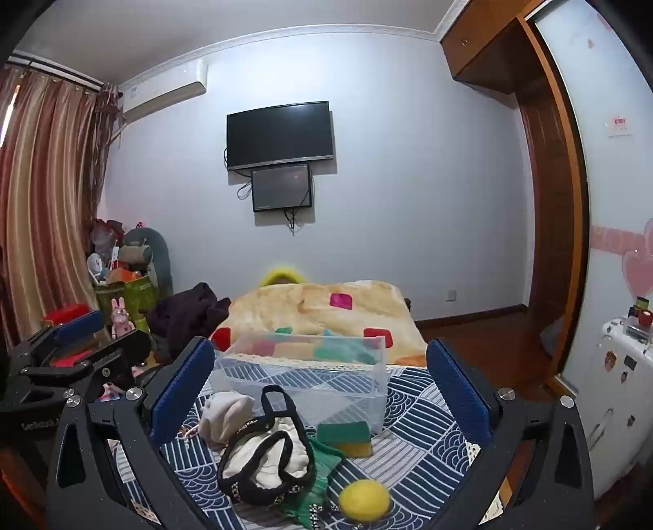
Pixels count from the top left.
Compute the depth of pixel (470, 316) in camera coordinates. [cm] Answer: It's 178.9 cm away.
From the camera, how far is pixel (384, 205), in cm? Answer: Estimated at 163.3 cm.
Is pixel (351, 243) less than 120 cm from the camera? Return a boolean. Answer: False
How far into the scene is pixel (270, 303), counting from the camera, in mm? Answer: Close to 931 mm.
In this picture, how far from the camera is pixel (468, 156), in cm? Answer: 153.3 cm.
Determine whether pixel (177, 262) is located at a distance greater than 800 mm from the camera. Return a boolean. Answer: True
